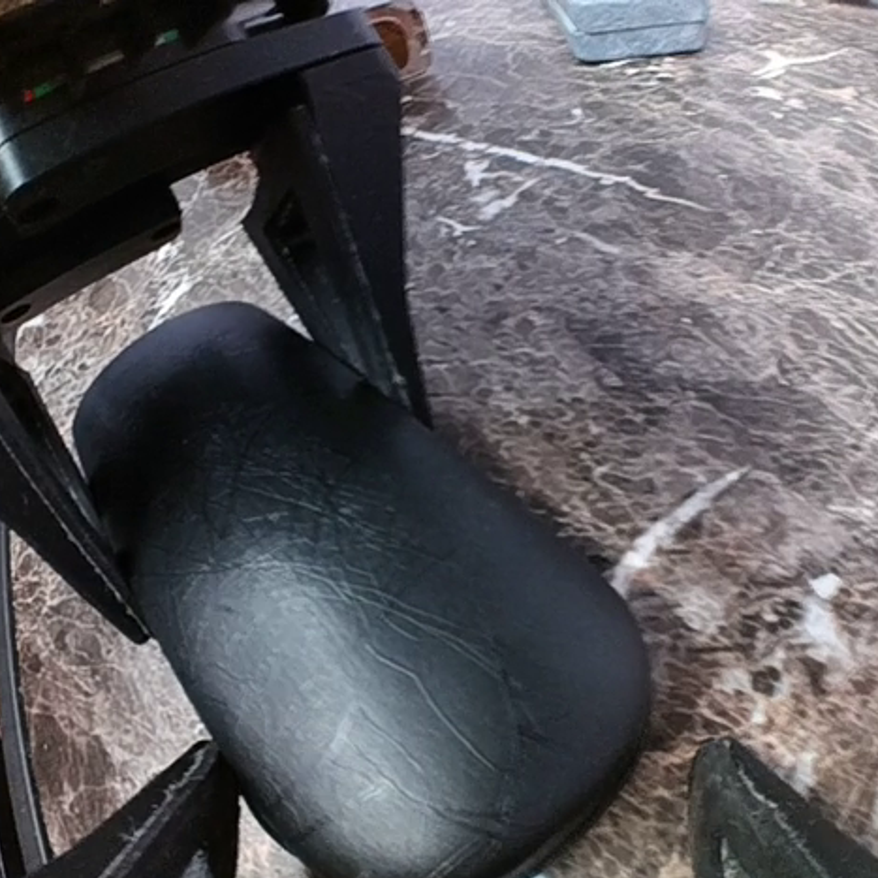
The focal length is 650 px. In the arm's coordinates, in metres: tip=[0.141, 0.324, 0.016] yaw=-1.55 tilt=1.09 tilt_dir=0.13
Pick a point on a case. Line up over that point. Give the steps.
Case: pixel (369, 623)
Going straight down, the gripper lands at: (464, 780)
Offset right in the picture ≈ -0.007 m
Offset up in the picture ≈ 0.018 m
Picture right, in the arm's axes = (cos(yaw), sin(yaw)) = (cos(-1.55), sin(-1.55)) = (0.021, -1.000)
Picture up, in the arm's axes = (-sin(yaw), cos(yaw)) = (1.000, 0.021)
Move = offset right × picture right + offset up × picture up = -0.007 × (0.021, -1.000) + 0.018 × (1.000, 0.021) = (0.018, 0.007) m
Target = tip + move = (0.141, 0.324) + (0.018, 0.007) = (0.159, 0.331) m
Distance to move = √(0.018² + 0.007²) = 0.019 m
Already lined up (within 0.02 m)? 0.019 < 0.02, so yes
